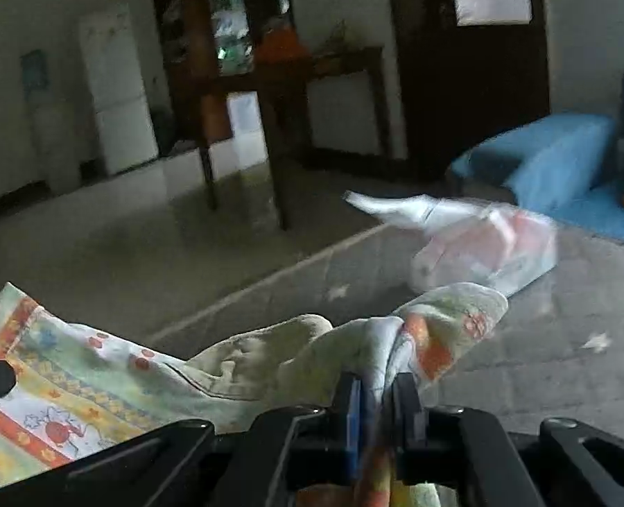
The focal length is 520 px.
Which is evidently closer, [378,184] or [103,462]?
[103,462]

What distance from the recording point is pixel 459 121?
245.2 centimetres

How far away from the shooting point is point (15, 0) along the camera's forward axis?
3586 millimetres

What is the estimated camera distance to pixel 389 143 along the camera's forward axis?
8.937ft

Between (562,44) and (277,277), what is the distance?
5.639 feet

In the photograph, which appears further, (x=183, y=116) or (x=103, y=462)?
(x=183, y=116)

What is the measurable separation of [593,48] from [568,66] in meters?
0.14

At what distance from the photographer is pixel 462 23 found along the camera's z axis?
235.3 cm

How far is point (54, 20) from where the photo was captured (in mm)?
3838

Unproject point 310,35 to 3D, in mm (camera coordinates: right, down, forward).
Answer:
(-35, -1279, 2836)

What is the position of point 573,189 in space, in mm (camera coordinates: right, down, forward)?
(754, -190, 1342)

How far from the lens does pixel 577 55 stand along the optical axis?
5.451 feet

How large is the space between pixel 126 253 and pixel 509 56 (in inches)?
84.63

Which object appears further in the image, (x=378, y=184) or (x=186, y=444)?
(x=378, y=184)

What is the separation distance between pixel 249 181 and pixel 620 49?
2400mm

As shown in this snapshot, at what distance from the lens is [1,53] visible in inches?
144.67

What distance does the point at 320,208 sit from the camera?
266.8cm

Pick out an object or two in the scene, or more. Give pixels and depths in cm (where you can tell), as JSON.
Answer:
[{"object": "white fridge", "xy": [114, 87], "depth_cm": 402.7}, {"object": "blue sofa", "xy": [568, 170], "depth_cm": 131.5}, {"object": "tabletop", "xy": [617, 336], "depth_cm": 36.0}, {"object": "cloth", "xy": [96, 385]}, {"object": "blurred plastic bag", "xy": [478, 253], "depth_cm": 42.6}]
